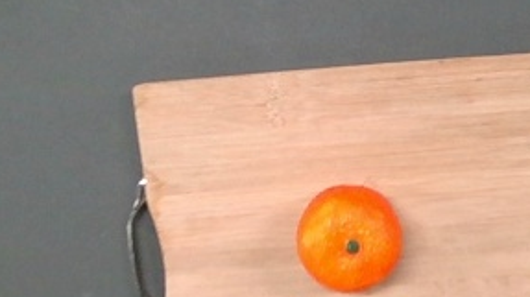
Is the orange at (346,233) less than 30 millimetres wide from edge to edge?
no
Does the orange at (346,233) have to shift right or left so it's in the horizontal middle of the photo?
left
